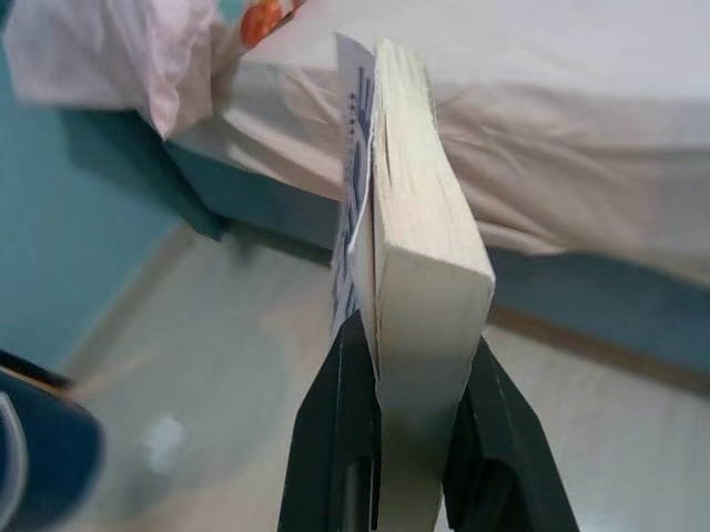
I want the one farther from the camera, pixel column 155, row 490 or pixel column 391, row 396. pixel column 155, row 490
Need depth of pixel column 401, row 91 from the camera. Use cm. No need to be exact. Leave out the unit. 11
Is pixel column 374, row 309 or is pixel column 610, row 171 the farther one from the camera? pixel column 610, row 171
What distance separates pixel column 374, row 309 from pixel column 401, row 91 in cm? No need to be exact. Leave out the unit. 7
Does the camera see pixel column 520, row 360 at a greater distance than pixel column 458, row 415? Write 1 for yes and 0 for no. 1
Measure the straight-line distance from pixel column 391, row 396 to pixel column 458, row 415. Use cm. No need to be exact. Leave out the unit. 1
